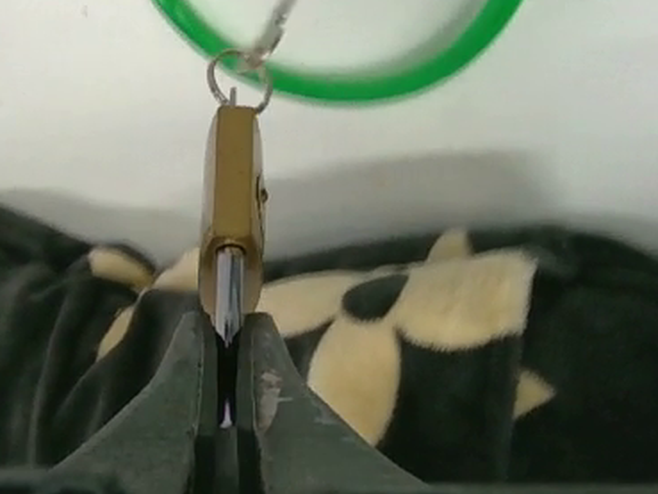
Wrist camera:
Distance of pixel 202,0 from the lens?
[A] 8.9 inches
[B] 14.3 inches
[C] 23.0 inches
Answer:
B
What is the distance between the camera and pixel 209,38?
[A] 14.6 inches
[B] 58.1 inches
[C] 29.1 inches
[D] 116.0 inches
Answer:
A
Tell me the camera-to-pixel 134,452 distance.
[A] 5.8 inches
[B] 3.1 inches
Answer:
B
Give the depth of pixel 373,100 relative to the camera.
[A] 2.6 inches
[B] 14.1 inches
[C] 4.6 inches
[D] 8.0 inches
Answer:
B
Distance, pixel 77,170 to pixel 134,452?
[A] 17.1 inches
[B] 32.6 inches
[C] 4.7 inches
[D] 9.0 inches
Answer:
A
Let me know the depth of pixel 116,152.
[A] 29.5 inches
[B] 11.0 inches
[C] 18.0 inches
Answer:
C
